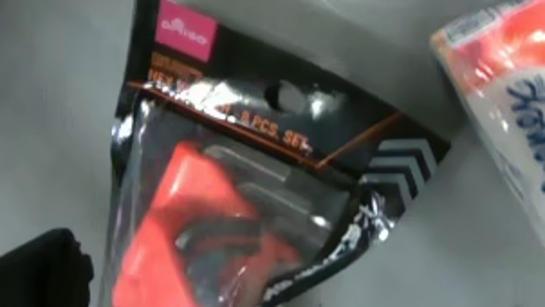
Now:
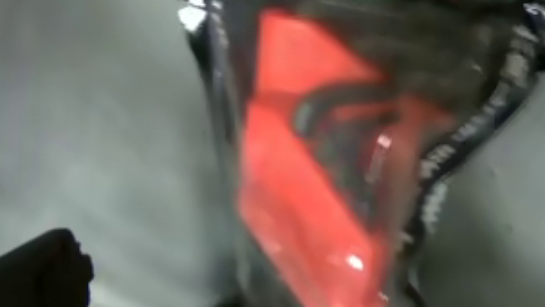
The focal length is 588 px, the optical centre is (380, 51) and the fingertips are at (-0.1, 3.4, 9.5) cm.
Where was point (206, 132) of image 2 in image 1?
[99, 222]
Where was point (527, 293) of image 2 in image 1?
out of view
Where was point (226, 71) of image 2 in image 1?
[135, 184]
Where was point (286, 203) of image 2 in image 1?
[150, 301]
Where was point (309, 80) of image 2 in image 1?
[198, 207]
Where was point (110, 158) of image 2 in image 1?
[4, 224]
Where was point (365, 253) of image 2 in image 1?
out of view
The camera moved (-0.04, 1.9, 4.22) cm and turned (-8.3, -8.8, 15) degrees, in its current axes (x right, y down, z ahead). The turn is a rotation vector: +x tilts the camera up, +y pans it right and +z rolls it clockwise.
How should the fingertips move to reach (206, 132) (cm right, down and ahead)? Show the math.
In image 1: (99, 222)
Lens distortion: small
With the camera's turn undone = (99, 222) rotated by (8.3, 8.8, -15) degrees = (248, 176)
Disparity in y = 176 - 132 = 44 px
Pixels from centre = 176 - 51 = 125 px
Depth = (focal length × move down - pixels from centre × move ahead) / disparity = (588 × 1.9 - 125 × 4.22) / 44 = (1117.2 - 527.5) / 44 = 589.7 / 44 = 13.4 cm
Right of the camera = (x - centre x) × depth / focal length = (206 - 380) × 13.4 / 588 = -4.0 cm
Down from the camera = (y - centre y) × depth / focal length = (132 - 51) × 13.4 / 588 = 1.8 cm
From the fingertips = (right, down, depth) - fingertips = (-4.0, 1.8, 13.4) - (-0.1, 3.4, 9.5) = (-3.9, -1.6, 3.9) cm
Would the fingertips close on that exact spot? no
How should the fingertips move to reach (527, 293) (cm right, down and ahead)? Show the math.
In image 1: out of view, so can't triangulate
Depth ≈ 13.9 cm
Right of the camera = (x - centre x) × depth / focal length = (527 - 380) × 13.9 / 588 = 3.5 cm
Down from the camera = (y - centre y) × depth / focal length = (293 - 51) × 13.9 / 588 = 5.7 cm
From the fingertips = (right, down, depth) - fingertips = (3.5, 5.7, 13.9) - (-0.1, 3.4, 9.5) = (3.6, 2.3, 4.4) cm
Would the fingertips close on that exact spot? no
